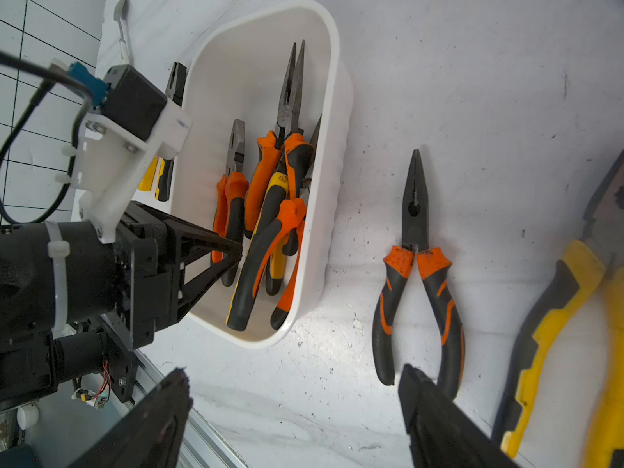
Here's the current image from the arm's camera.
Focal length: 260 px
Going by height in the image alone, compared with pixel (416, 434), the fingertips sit higher.
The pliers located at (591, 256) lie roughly 166 millimetres from the fingertips.
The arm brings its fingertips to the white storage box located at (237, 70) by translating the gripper 61 millimetres left, 107 millimetres up and 241 millimetres forward.
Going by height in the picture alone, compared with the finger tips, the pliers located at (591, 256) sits higher.
